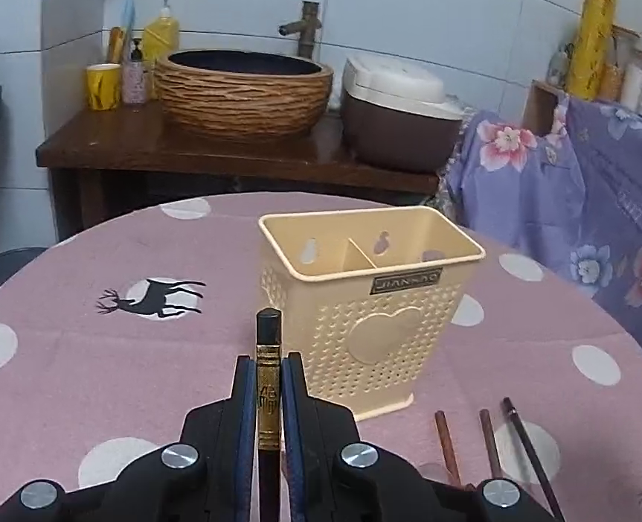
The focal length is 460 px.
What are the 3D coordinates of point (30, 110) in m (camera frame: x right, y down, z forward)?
(-0.565, -0.298, 0.730)

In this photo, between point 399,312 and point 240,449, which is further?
point 399,312

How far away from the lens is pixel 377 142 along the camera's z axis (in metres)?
0.821

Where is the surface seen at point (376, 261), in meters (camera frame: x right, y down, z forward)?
(0.041, 0.000, 0.342)

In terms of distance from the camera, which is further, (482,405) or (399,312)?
(482,405)

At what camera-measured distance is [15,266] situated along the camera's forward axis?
0.813m

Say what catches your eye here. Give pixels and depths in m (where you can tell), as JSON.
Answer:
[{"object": "black chopstick", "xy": [268, 348]}, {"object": "wicker basin", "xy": [241, 95], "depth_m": 0.769}, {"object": "pink dotted table", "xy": [44, 392], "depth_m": 0.307}, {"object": "cream perforated utensil holder", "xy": [368, 307], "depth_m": 0.272}, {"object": "purple floral cover", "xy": [640, 228], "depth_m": 0.840}, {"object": "rice cooker", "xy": [398, 118], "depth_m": 0.776}]

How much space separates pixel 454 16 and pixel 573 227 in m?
0.665

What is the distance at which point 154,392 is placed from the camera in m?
0.336

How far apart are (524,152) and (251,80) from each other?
1.836 feet

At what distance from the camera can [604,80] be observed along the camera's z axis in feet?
3.450

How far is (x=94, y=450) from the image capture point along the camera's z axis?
27.8 centimetres

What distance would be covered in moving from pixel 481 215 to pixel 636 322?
1.367 feet

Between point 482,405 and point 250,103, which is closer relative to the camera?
point 482,405

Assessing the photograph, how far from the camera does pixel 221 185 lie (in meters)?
1.025

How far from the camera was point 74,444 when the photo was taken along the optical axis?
0.906 ft

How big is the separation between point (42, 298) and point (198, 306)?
163 mm

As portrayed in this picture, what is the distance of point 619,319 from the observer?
0.834 metres
